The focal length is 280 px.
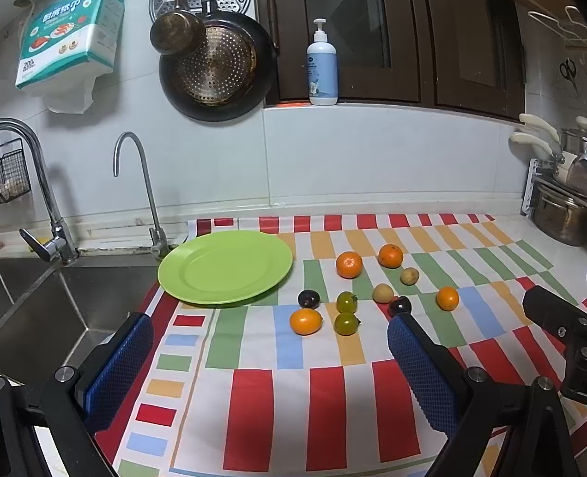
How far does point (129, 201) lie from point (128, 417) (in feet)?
1.648

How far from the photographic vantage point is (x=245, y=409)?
0.763ft

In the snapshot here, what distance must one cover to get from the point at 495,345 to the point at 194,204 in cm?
60.3

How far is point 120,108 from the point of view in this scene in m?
0.473

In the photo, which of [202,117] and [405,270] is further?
[202,117]

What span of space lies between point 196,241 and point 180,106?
266mm

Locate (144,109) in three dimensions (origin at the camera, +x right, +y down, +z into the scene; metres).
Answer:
(-0.303, -0.267, 0.483)

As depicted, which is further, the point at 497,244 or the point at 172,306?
the point at 497,244

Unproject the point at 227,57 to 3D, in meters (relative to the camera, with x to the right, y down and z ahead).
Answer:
(-0.110, -0.319, 0.418)

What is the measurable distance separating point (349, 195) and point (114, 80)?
573mm

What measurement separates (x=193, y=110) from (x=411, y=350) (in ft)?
1.741

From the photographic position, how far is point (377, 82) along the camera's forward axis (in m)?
0.552

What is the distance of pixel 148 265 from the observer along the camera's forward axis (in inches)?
19.82

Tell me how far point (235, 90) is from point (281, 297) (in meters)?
0.362

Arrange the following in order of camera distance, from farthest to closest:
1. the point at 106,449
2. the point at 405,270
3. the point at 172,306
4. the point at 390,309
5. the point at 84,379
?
the point at 405,270, the point at 172,306, the point at 390,309, the point at 106,449, the point at 84,379

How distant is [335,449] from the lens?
192 millimetres

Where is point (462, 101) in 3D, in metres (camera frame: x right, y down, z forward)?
(0.438, -0.341, 0.568)

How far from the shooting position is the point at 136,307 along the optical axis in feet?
1.776

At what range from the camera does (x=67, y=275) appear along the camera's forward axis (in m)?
0.502

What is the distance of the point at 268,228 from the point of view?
1.913ft

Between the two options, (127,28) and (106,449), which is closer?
(106,449)

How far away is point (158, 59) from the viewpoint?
43.7cm

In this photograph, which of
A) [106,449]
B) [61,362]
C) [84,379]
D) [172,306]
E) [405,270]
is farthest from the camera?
[61,362]
